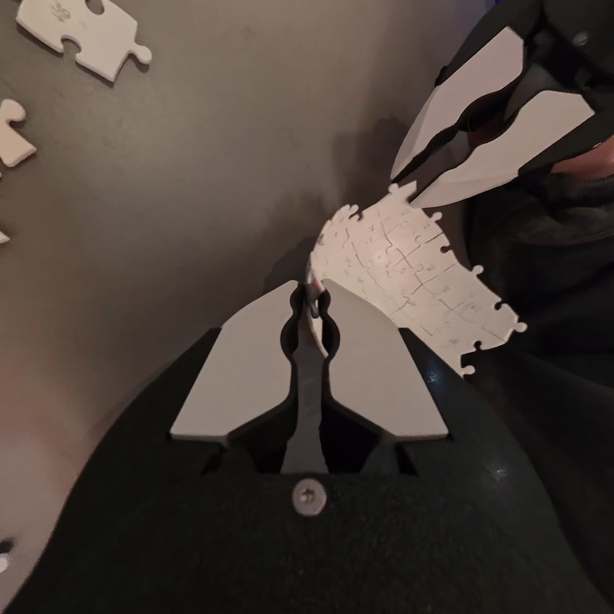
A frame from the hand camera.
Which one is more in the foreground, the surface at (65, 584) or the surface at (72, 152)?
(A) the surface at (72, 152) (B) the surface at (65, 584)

B

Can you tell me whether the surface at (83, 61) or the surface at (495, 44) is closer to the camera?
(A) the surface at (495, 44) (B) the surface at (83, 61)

B

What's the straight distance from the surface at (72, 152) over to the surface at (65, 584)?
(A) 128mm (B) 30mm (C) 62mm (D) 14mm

A

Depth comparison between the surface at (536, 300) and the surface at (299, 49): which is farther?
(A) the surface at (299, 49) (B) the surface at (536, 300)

B

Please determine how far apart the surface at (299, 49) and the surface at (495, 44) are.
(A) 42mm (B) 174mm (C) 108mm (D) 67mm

C

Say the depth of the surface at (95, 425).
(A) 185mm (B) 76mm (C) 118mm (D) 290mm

C

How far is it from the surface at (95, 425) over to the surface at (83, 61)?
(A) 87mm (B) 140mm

B

